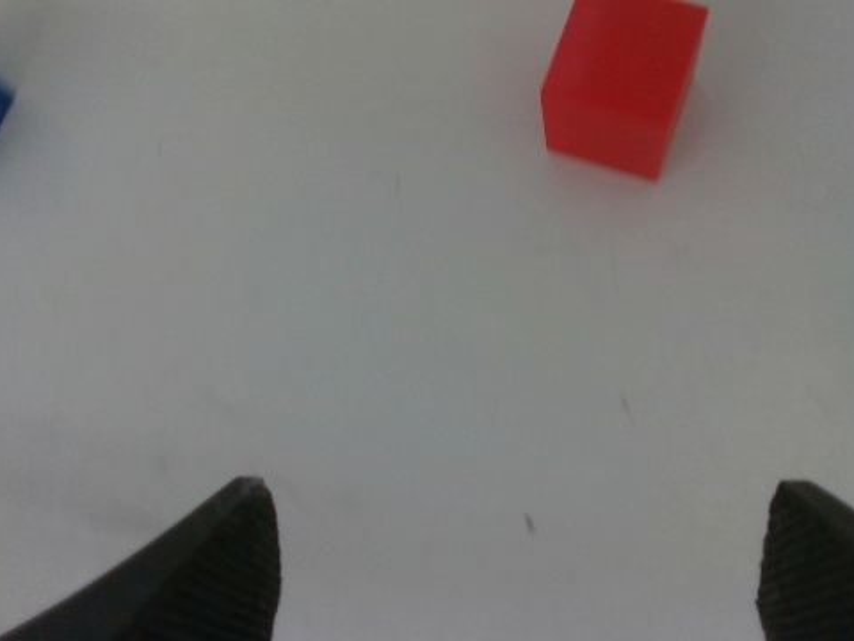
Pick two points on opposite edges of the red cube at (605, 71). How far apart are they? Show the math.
Real span ≈ 5.2 cm
Endpoints: (554, 57), (685, 95)
Apparent span = √((685 − 554)² + (95 − 57)²) = 136 px
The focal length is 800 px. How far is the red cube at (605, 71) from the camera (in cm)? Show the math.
Distance from the camera = focal length × real span / apparent span = 800 × 5.2 / 136 = 30.6 cm
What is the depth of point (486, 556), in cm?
33.0
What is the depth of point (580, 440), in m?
0.335
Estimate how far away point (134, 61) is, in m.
0.402
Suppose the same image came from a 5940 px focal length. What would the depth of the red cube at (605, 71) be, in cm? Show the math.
Distance from the camera = focal length × real span / apparent span = 5940 × 5.2 / 136 = 227.1 cm
